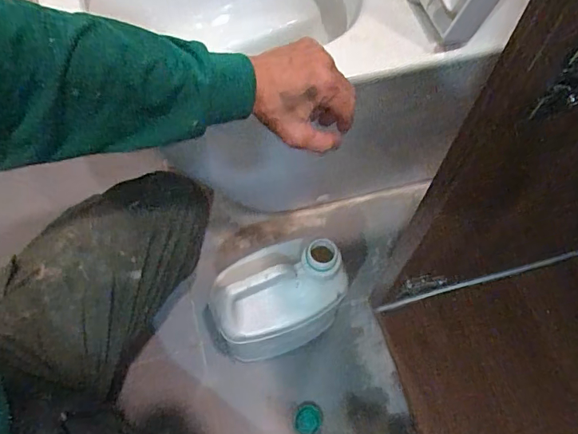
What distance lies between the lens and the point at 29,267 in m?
0.536

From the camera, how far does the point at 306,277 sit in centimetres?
58.9

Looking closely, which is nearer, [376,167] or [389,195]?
[376,167]

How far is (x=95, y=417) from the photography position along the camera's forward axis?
1.564ft

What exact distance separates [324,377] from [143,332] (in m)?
0.320

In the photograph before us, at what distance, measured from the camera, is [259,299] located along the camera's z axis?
0.592 m

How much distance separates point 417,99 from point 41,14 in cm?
47.0

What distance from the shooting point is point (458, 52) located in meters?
0.522

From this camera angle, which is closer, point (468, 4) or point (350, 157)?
point (468, 4)

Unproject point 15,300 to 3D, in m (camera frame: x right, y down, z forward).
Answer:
(-0.299, 0.091, 0.515)

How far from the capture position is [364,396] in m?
0.738

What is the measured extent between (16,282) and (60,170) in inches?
12.63

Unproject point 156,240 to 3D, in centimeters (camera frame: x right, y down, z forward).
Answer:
(-17.0, 3.0, 60.8)

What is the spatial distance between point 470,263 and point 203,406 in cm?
45.4

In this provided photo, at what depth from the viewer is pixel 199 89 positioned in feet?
1.370

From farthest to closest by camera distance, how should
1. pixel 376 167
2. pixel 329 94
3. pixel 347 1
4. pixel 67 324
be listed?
pixel 376 167, pixel 347 1, pixel 67 324, pixel 329 94

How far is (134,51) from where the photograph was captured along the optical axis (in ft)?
1.257

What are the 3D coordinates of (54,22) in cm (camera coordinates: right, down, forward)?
(-17.2, -14.2, 34.5)

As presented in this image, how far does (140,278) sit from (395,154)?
1.435 feet

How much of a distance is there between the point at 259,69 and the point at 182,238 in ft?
0.937

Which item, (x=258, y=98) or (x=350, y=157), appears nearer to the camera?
(x=258, y=98)

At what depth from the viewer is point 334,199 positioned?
2.865ft

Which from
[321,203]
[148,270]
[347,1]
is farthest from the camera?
[321,203]
